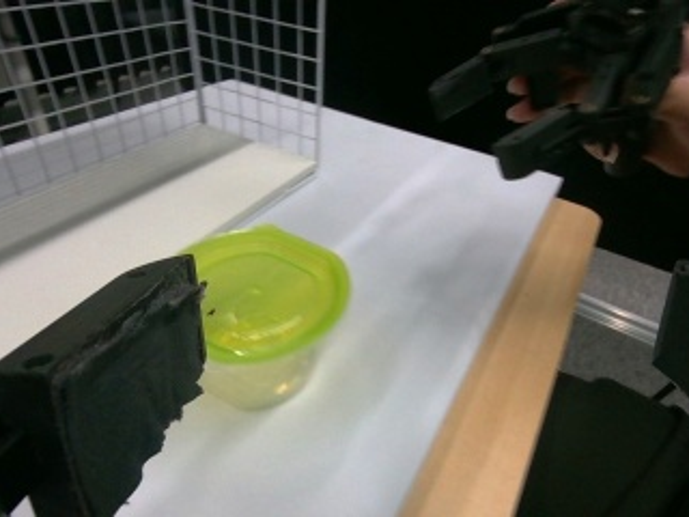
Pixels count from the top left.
So how far away from us is the tub at (265, 313) in this picture, in inches? Just the number.
9.9
